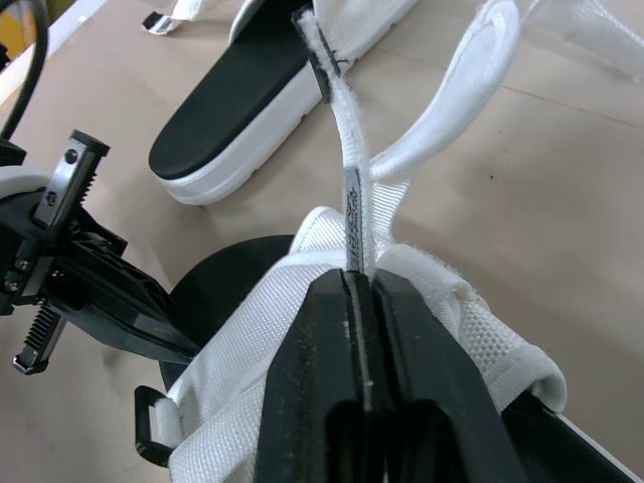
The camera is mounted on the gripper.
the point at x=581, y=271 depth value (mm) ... 134
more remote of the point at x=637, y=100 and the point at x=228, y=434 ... point at x=637, y=100
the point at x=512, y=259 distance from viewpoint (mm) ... 146
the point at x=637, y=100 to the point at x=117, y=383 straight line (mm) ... 268
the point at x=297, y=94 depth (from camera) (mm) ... 213
